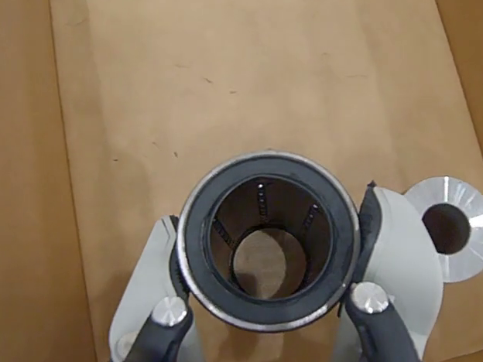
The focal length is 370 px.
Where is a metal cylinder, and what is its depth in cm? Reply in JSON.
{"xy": [266, 244], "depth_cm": 17.3}
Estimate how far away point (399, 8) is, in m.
0.195
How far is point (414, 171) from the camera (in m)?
0.183
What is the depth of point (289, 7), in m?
0.191
